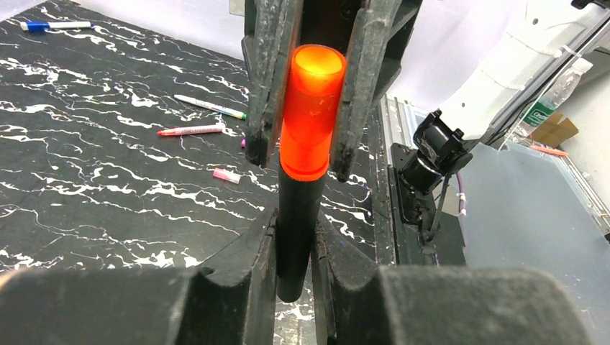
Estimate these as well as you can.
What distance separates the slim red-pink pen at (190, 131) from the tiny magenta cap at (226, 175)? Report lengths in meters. 0.104 m
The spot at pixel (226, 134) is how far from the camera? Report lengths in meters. 0.522 m
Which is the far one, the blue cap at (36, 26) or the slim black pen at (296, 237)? The blue cap
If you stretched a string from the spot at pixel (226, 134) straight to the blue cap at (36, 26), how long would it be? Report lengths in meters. 0.401 m
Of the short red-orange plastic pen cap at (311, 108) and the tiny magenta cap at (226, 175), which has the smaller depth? The short red-orange plastic pen cap
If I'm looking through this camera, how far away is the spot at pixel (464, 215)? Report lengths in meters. 0.562 m
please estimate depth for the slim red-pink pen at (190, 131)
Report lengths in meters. 0.493 m
